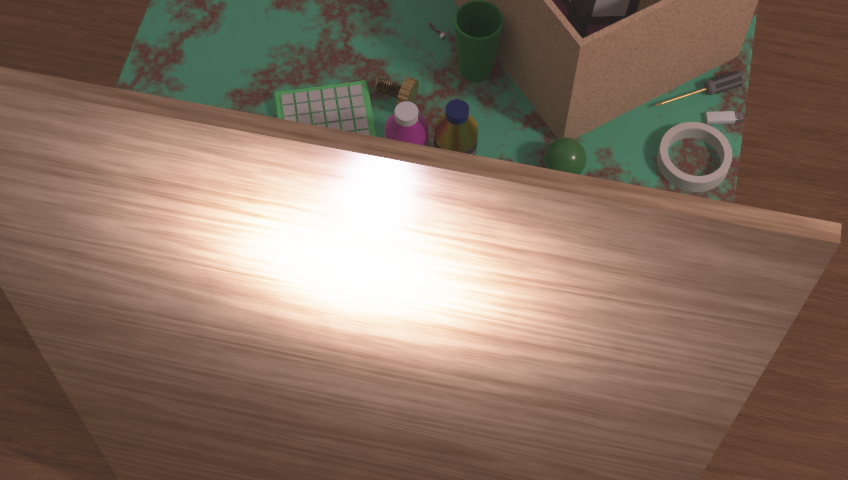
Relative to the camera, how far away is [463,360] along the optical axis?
149.3 cm

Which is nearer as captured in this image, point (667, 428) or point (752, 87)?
point (667, 428)

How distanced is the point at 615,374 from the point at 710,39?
56.6cm

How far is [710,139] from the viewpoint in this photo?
1.783 metres

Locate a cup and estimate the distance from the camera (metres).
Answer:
(472,48), 1.759 metres

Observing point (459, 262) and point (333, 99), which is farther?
point (333, 99)

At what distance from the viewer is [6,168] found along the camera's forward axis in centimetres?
132.2

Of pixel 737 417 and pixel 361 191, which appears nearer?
pixel 361 191

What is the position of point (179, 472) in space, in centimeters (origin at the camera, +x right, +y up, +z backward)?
(-39.7, -37.8, -212.7)

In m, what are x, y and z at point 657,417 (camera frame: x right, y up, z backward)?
(0.270, -0.206, -1.516)

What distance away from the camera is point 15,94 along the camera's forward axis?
119.0 cm

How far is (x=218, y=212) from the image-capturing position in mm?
1306

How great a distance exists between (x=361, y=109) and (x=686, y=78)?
45.7 centimetres

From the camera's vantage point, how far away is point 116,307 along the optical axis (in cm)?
157.7

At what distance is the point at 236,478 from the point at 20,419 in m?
0.606

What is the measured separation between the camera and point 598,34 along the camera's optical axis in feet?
5.269

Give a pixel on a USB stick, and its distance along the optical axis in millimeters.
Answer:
[723,117], 1802 millimeters

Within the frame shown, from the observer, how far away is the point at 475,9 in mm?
1778

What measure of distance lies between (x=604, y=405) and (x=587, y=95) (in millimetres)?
427
